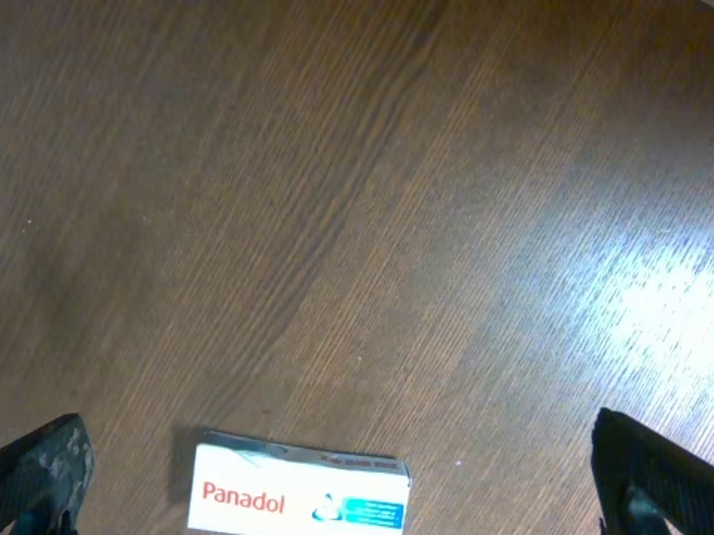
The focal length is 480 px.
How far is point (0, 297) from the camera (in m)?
0.299
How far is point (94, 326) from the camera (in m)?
0.298
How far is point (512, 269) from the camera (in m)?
0.284
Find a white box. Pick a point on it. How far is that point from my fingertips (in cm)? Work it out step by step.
Where the fingertips would meet: at (322, 443), depth ≈ 9.5 cm
White box: at (272, 489), depth ≈ 26.7 cm
Forward = object depth − fingertip depth = 26.7 − 9.5 = 17.2 cm
Right of the fingertips ≈ -2.8 cm
Down from the fingertips ≈ 9.0 cm
Distance = √(forward² + right² + down²) = √(17.2² + (-2.8)² + 9.0²) = 19.6 cm
